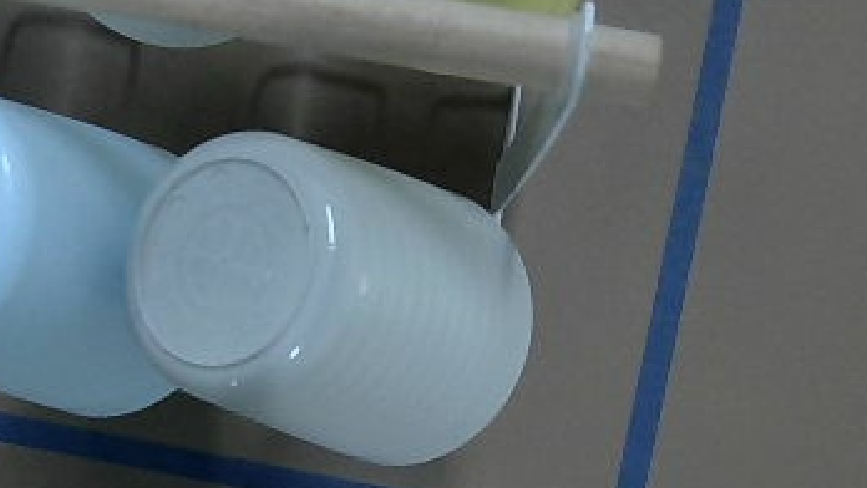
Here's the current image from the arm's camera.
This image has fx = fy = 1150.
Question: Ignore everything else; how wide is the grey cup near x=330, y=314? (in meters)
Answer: About 0.062 meters

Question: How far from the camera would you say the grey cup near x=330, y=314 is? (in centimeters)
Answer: About 23.0 centimeters

